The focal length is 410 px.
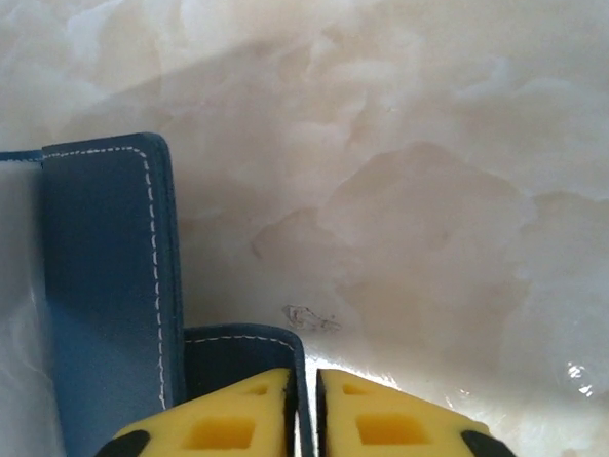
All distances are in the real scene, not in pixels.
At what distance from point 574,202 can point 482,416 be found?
58 mm

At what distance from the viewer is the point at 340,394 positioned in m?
0.075

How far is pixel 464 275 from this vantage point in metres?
0.099

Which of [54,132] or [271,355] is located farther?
[54,132]

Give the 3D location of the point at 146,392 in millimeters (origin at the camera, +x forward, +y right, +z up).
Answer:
(86, -34, -36)

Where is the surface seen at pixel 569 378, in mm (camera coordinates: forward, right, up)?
(96, 64, -36)

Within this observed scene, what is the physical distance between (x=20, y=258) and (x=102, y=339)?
0.027m

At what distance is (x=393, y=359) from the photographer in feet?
0.351

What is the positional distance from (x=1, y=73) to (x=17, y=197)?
6.3 cm

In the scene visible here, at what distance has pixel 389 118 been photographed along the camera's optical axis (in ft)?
0.322

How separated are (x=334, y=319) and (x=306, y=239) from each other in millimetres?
23

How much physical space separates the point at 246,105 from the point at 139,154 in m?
0.039

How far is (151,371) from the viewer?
0.085 meters

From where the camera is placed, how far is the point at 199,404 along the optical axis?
0.236ft

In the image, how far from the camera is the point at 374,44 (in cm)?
9.7

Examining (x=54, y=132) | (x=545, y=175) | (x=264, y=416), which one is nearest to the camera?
(x=264, y=416)

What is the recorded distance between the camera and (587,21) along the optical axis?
0.085m

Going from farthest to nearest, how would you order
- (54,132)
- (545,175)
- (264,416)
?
(54,132), (545,175), (264,416)

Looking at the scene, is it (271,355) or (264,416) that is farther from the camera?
(271,355)

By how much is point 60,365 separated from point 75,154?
0.054 meters

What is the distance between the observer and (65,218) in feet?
0.298

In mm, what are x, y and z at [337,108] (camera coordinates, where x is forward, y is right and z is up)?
(101, 8, 30)
